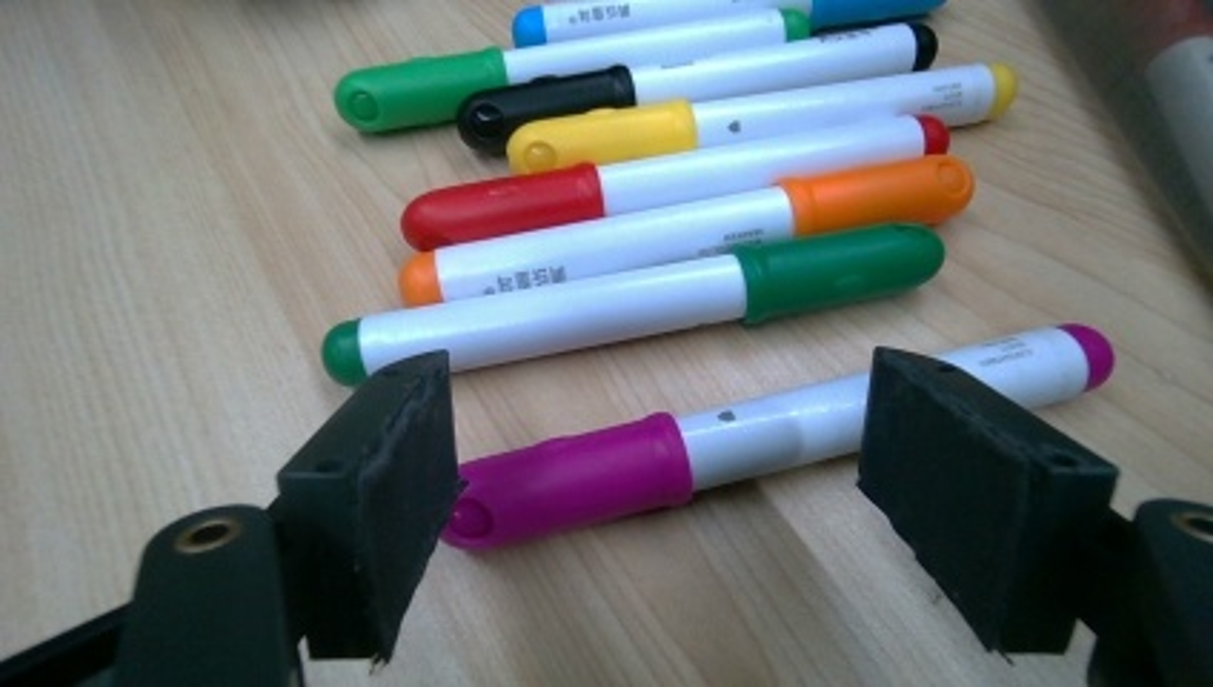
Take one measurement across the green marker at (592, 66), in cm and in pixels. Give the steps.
Physical size ≈ 13.2 cm
Endpoints: (336, 104), (806, 36)
Apparent size = √((806 - 336)² + (104 - 36)²) = 475 px
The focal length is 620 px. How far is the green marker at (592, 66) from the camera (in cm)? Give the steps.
Distance = focal length × physical size / apparent size = 620 × 13.2 / 475 = 17.2 cm
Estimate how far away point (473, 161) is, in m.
0.170
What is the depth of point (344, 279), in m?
0.152
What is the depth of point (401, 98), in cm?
16.6
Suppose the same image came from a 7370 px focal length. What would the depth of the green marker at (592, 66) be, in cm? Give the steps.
Distance = focal length × physical size / apparent size = 7370 × 13.2 / 475 = 204.8 cm
